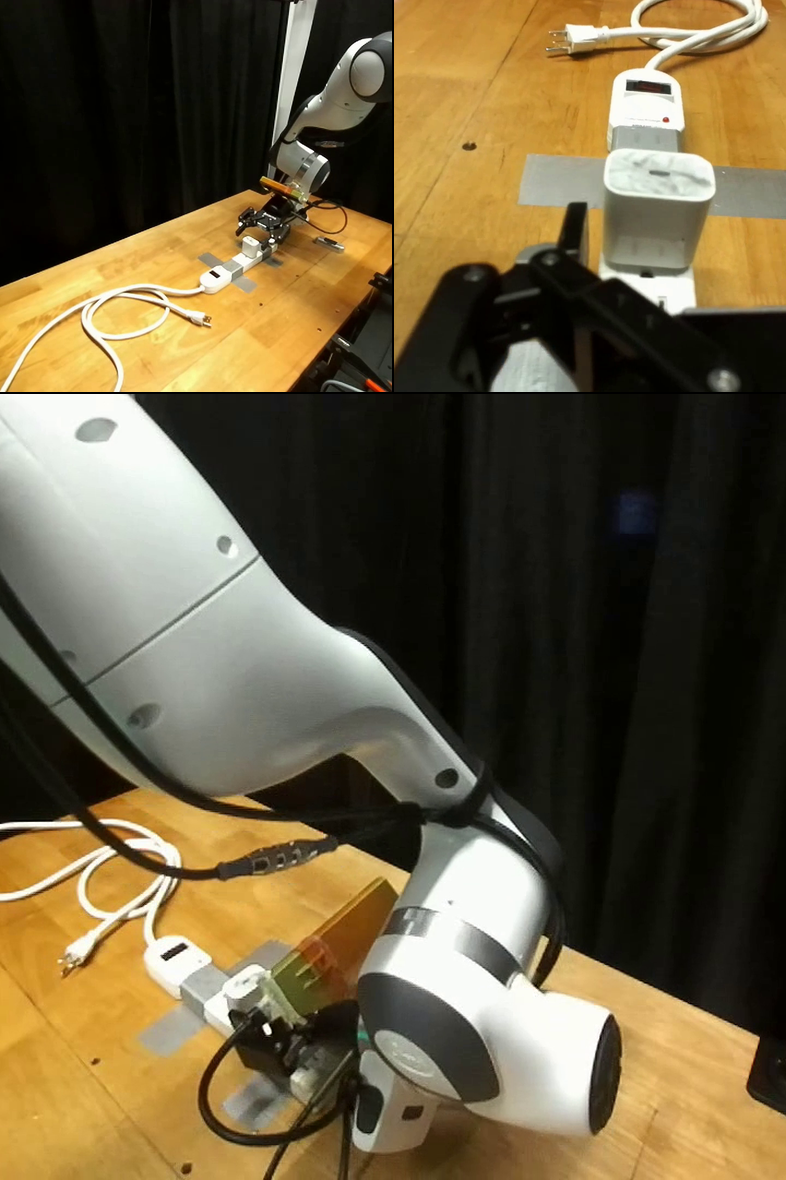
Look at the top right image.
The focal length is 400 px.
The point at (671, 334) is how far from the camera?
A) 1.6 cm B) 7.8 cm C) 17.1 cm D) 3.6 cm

B)

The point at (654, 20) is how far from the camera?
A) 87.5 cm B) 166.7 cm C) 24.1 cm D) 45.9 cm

D)

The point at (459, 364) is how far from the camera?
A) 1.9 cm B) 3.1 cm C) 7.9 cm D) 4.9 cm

C)

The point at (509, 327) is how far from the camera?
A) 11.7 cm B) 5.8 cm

A)

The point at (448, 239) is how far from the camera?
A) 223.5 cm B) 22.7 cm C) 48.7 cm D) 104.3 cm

B)

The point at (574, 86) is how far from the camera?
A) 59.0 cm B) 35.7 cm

B)

